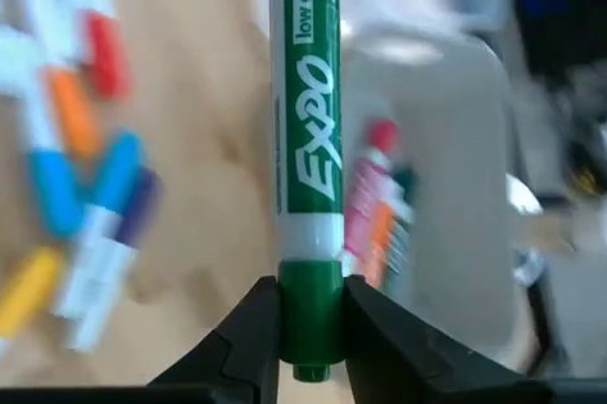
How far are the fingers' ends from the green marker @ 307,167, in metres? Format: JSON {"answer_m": 0.036}
